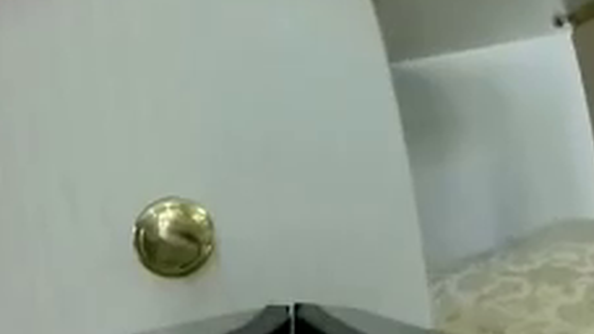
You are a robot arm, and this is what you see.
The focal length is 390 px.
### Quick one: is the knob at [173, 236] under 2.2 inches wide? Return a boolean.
true

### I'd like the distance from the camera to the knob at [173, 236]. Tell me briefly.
The knob at [173, 236] has a depth from the camera of 13.1 centimeters.

